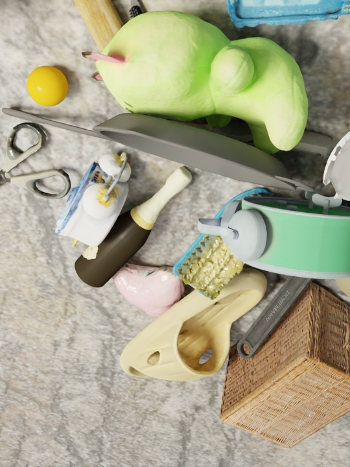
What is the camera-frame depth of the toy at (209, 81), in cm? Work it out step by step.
Edge pixels: (83, 54), (307, 121)
Real size parallel to the image plane ~ 20.8 cm
Apparent size = sqrt((307 - 83)**2 + (121 - 54)**2) = 234 px
Focal length ~ 590 px
Depth = focal length * real size / apparent size = 590 * 20.8 / 234 = 52.4 cm
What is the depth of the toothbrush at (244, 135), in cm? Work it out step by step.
Edge pixels: (185, 122), (332, 150)
Real size parallel to the image plane ~ 15.2 cm
Apparent size = sqrt((332 - 185)**2 + (150 - 122)**2) = 150 px
Depth = focal length * real size / apparent size = 590 * 15.2 / 150 = 59.8 cm
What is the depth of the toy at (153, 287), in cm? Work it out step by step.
Edge pixels: (126, 264), (165, 311)
Real size parallel to the image plane ~ 7.7 cm
Apparent size = sqrt((165 - 126)**2 + (311 - 264)**2) = 61 px
Depth = focal length * real size / apparent size = 590 * 7.7 / 61 = 74.5 cm
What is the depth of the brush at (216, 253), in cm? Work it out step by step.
Edge pixels: (268, 190), (189, 286)
Real size parallel to the image plane ~ 13.9 cm
Apparent size = sqrt((268 - 189)**2 + (286 - 190)**2) = 124 px
Depth = focal length * real size / apparent size = 590 * 13.9 / 124 = 66.1 cm
